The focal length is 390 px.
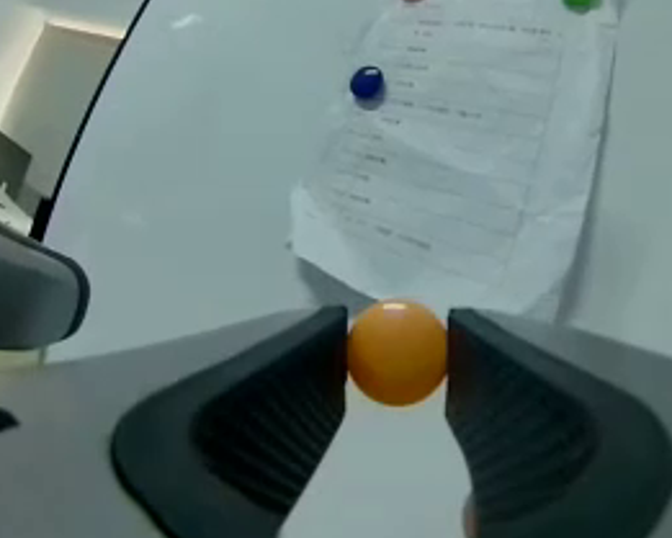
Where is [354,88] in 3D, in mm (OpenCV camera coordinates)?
(12, -140, 283)

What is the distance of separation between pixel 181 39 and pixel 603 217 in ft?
1.67

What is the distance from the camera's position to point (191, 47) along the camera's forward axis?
41.8 cm

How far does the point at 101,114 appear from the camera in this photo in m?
0.52

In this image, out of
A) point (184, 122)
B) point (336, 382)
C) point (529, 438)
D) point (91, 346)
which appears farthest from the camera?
point (91, 346)

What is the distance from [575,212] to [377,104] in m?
0.17

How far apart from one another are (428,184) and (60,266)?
21.5 cm

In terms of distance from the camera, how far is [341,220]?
286 mm

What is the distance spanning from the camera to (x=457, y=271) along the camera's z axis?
24.0cm

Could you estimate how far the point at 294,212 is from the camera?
0.30m

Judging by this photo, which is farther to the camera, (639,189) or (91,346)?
(91,346)

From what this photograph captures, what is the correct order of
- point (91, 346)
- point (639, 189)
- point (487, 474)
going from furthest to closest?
point (91, 346), point (639, 189), point (487, 474)

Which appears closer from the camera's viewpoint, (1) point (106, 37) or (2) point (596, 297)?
(2) point (596, 297)

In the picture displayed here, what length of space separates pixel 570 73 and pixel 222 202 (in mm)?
309

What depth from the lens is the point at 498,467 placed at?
0.09 metres

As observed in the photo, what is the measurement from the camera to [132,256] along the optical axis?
0.42 meters

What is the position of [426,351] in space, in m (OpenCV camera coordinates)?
(0.028, 0.027, 0.128)

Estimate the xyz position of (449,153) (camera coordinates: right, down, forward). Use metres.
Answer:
(0.077, -0.076, 0.247)

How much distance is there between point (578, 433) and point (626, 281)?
0.18m

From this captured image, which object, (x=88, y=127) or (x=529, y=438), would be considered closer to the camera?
(x=529, y=438)

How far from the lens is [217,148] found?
36.8 centimetres

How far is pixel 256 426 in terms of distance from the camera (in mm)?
82
